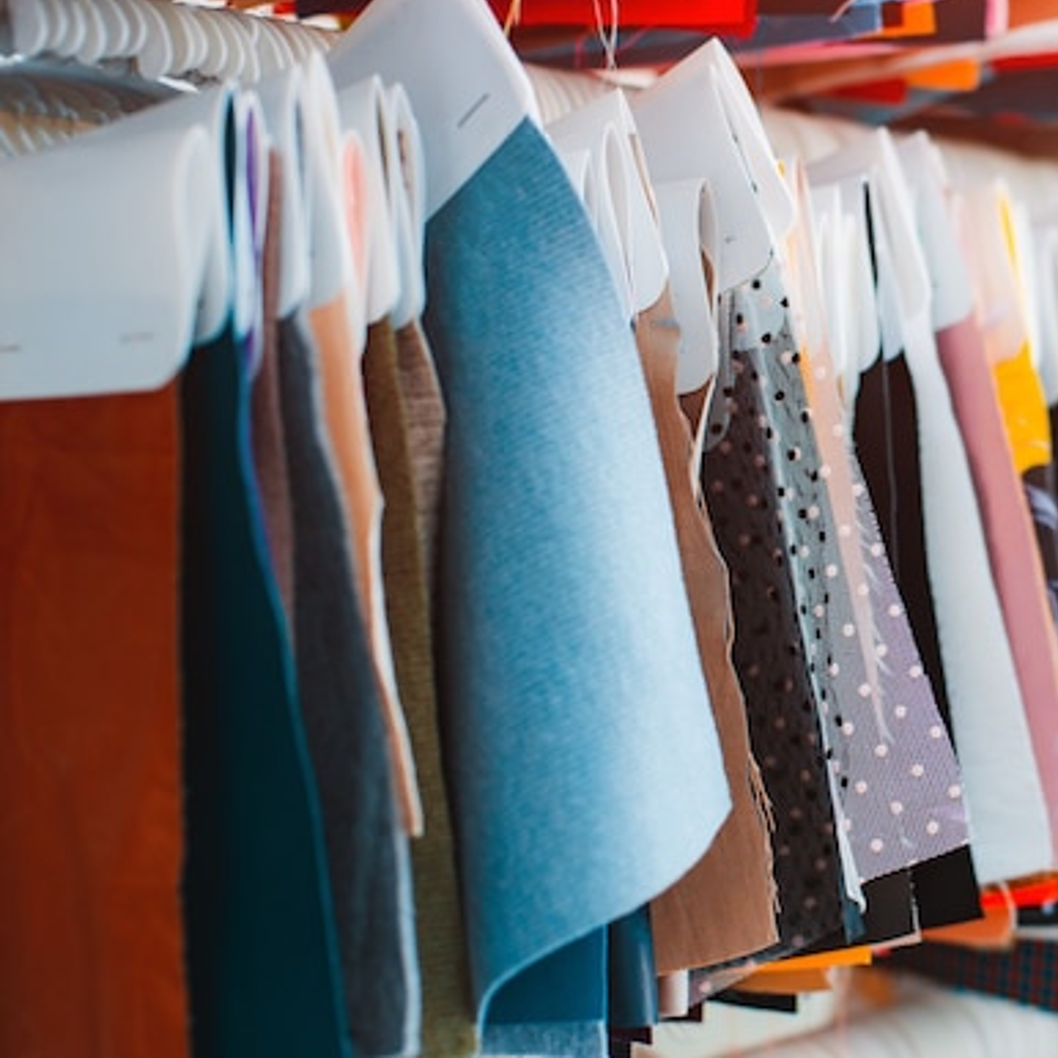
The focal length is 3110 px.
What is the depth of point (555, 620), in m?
1.143
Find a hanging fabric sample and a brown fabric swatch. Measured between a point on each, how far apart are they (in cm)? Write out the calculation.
Hanging fabric sample: pixel (533, 535), depth ≈ 115.1 cm
Brown fabric swatch: pixel (741, 840), depth ≈ 122.0 cm
Offset across the image ≈ 14.2 cm
Depth offset = 122.0 - 115.1 = 6.9 cm
Straight-line distance = √(offset across the image² + depth offset²) = √(14.2² + 6.9²) = 15.8 cm
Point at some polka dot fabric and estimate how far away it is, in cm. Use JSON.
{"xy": [851, 618], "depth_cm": 130.8}
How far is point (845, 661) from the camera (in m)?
1.310
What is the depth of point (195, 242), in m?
1.095
